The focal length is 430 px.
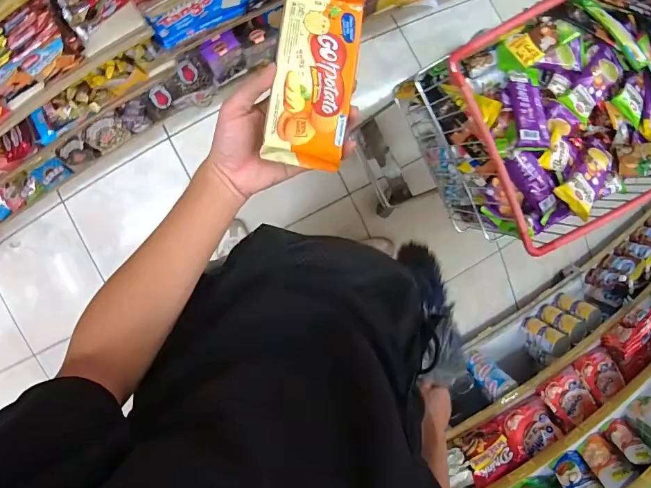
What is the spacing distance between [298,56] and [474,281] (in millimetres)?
1223

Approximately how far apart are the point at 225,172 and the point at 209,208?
0.036 metres

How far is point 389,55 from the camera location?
3.906 ft

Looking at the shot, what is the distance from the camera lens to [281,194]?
1.186m

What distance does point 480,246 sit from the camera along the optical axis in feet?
4.423

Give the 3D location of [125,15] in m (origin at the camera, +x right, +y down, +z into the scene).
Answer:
(-0.292, -0.356, 0.537)

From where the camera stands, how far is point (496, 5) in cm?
130.0

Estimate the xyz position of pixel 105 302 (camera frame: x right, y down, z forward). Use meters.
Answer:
(-0.180, 0.049, 0.318)

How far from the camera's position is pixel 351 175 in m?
1.230

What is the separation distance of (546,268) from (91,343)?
1.450 m

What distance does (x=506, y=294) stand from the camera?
1.371m

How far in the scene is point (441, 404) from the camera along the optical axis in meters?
0.613

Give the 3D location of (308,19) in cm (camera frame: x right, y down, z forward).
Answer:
(-0.8, -18.8, 32.5)

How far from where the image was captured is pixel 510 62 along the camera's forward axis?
0.612 m

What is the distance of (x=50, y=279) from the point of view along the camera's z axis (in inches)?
44.72
